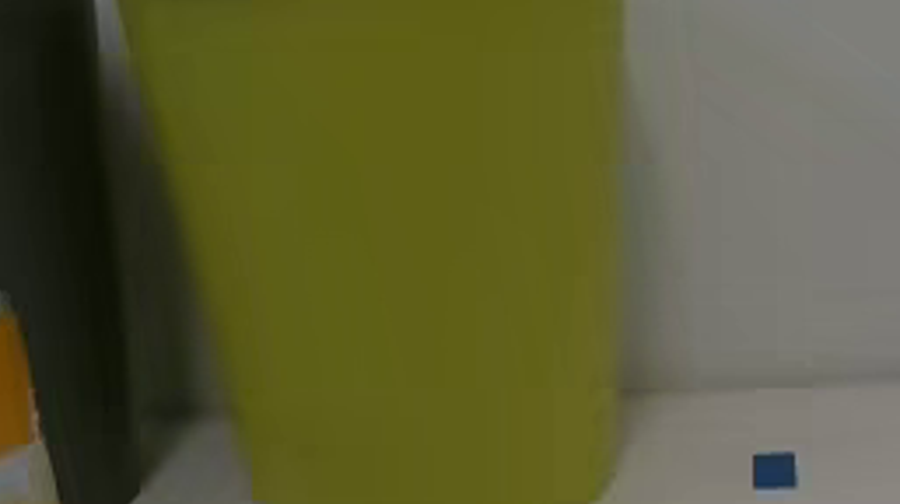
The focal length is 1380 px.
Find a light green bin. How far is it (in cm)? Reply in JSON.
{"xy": [407, 243], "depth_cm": 49.1}
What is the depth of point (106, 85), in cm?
61.7
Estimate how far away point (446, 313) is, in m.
0.506
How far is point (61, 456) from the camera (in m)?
0.564
